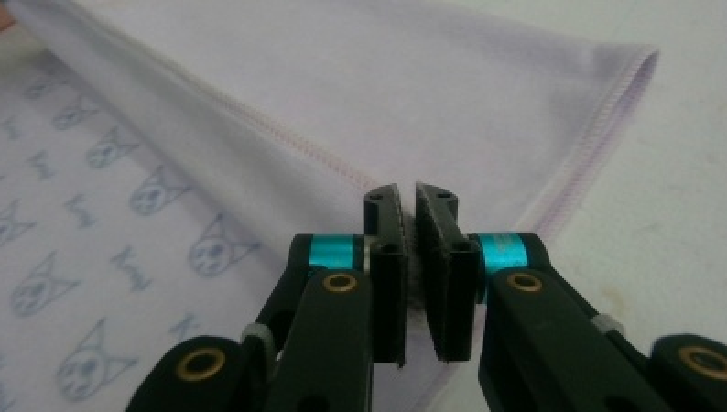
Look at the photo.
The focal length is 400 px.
> Depth to the surface at (118, 385), please. In inches, please.
5.6
> Depth to the surface at (259, 70), please. In inches, please.
9.2
> Depth to the surface at (222, 224), please. In inches, please.
6.9
> Depth to the surface at (231, 361), please. In inches, please.
2.1
